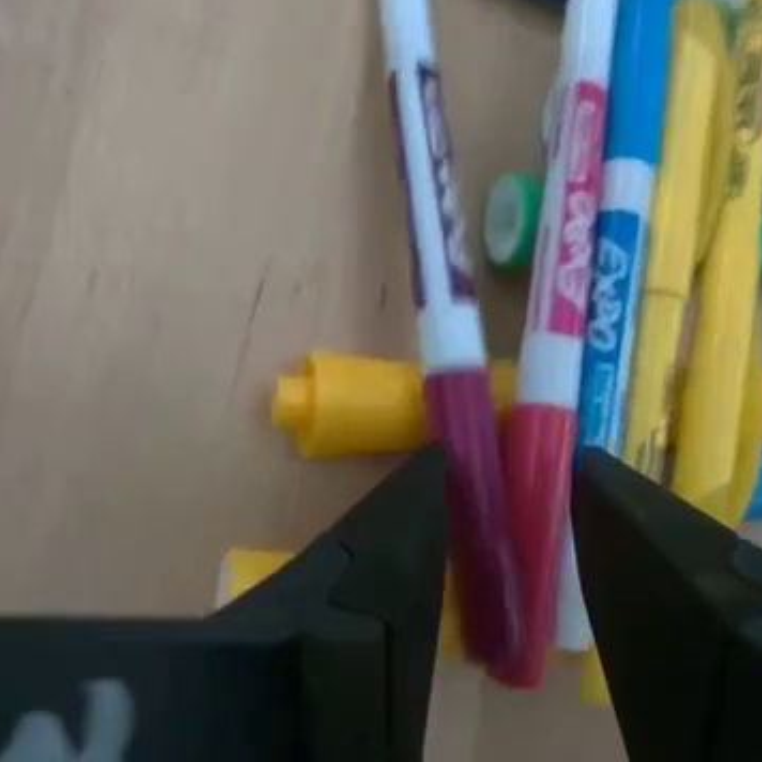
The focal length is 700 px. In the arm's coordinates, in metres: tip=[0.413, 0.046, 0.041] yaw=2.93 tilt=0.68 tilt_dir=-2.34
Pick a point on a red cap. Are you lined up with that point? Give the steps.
Red cap: at (538, 495)
Going straight down, the gripper lands at: (494, 497)
Error right in the picture ≈ 0.007 m
Error up in the picture ≈ 0.000 m
Picture right, in the arm's axes = (cos(yaw), sin(yaw)) = (cos(2.93), sin(2.93)) = (-0.978, 0.210)
Picture up, in the arm's axes = (-sin(yaw), cos(yaw)) = (-0.210, -0.978)
Move = error right × picture right + error up × picture up = 0.007 × (-0.978, 0.210) + 0.000 × (-0.210, -0.978) = (-0.007, 0.001) m
Goal = tip + move = (0.413, 0.046) + (-0.007, 0.001) = (0.406, 0.047) m
Length of the move = √((-0.007)² + 0.001²) = 0.007 m
Lined up (within 0.02 m)? 0.007 < 0.02, so yes
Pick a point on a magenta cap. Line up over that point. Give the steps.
Magenta cap: at (465, 506)
Going straight down, the gripper lands at: (494, 497)
Error right in the picture ≈ -0.005 m
Error up in the picture ≈ -0.001 m
Picture right, in the arm's axes = (cos(yaw), sin(yaw)) = (cos(2.93), sin(2.93)) = (-0.978, 0.210)
Picture up, in the arm's axes = (-sin(yaw), cos(yaw)) = (-0.210, -0.978)
Move = error right × picture right + error up × picture up = -0.005 × (-0.978, 0.210) + (-0.001) × (-0.210, -0.978) = (0.005, 0.000) m
Goal = tip + move = (0.413, 0.046) + (0.005, 0.000) = (0.418, 0.046) m
Length of the move = √(0.005² + 0.000²) = 0.005 m
Lined up before the move (within 0.02 m)? 0.005 < 0.02, so yes
